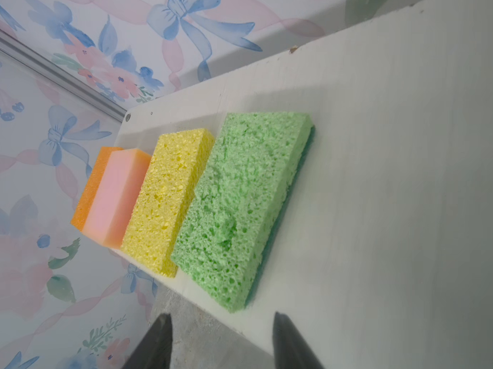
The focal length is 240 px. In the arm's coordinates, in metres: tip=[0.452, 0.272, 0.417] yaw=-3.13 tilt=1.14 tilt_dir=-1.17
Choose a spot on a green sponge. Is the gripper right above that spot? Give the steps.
Green sponge: at (242, 209)
Where the gripper would land: (282, 329)
Error right in the image: about -0.006 m
Error up in the image: about 0.061 m
Image right, in the arm's axes = (cos(yaw), sin(yaw)) = (cos(-3.13), sin(-3.13)) = (-1.000, -0.012)
Image up, in the arm's axes = (-sin(yaw), cos(yaw)) = (0.012, -1.000)
Move = error right * image right + error up * image up = -0.006 * (-1.000, -0.012) + 0.061 * (0.012, -1.000) = (0.007, -0.061) m
New position = tip + move = (0.452, 0.272) + (0.007, -0.061) = (0.459, 0.211) m
Distance to move = sqrt(0.007^2 + (-0.061)^2) = 0.061 m
Lined up (within 0.02 m)? 0.061 >= 0.02, so no
